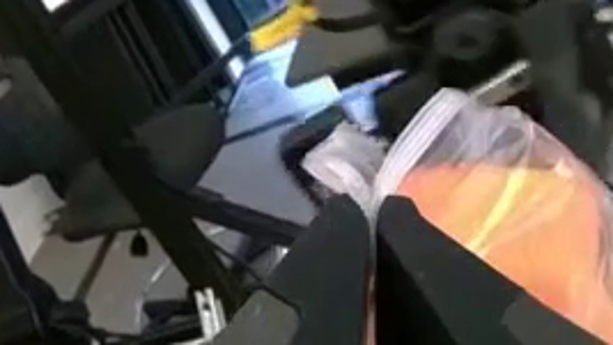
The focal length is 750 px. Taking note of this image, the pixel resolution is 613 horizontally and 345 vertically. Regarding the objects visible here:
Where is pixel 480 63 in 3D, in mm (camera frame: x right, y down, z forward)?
(70, -44, 297)

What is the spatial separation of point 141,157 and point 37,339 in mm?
310

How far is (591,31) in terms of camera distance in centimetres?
27.3

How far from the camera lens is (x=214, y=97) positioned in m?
3.44

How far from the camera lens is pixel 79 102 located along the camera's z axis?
690 millimetres

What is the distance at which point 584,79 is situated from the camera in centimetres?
26.9

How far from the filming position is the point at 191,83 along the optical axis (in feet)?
10.63

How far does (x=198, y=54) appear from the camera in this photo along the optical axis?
3302 mm

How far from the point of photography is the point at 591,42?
10.77 inches

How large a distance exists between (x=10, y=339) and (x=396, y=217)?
89.4 cm

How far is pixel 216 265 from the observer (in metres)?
0.80

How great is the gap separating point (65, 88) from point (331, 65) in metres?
0.46

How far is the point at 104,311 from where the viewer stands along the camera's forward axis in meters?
2.66

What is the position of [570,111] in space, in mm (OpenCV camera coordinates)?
(90, -21, 253)

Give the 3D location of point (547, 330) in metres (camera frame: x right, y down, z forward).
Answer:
(0.021, 0.014, 0.068)
